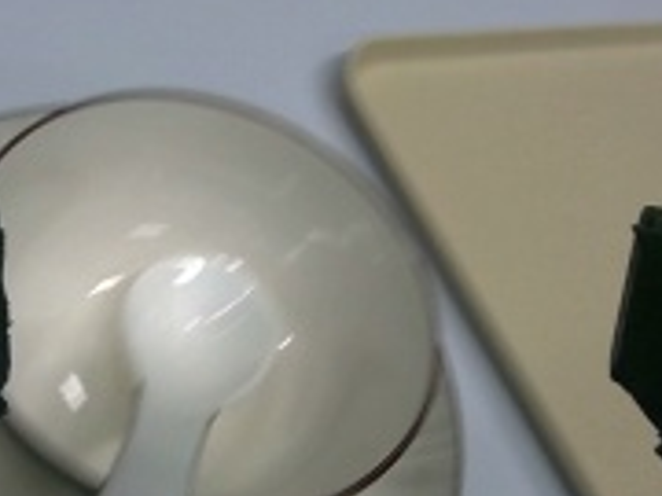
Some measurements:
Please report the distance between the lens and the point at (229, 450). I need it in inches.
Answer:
8.1 inches
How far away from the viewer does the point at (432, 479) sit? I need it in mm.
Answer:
225 millimetres
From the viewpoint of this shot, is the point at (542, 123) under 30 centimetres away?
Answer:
no
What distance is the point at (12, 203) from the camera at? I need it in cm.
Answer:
17.6 centimetres
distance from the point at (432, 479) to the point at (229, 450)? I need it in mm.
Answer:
58 millimetres
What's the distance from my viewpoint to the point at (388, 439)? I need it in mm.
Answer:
182 millimetres
